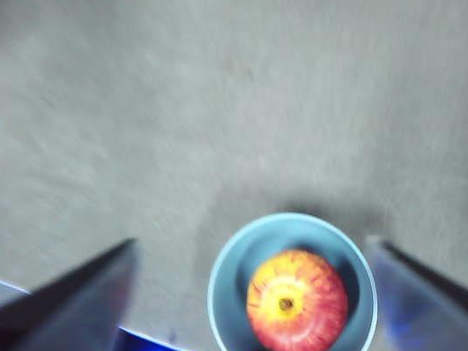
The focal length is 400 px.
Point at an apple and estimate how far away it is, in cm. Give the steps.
Pixel: (297, 295)
Endpoints: (251, 281), (343, 327)
Size in the image = sqrt((343 - 251)^2 + (327 - 281)^2) = 103 px
True size ≈ 7.0 cm
Distance = focal length * true size / size in the image = 400 * 7.0 / 103 = 27.2 cm
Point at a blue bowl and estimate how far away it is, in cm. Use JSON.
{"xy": [273, 234], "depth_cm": 32.3}
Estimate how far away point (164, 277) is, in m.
0.361
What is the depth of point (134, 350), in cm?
35.1
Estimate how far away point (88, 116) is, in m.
0.412
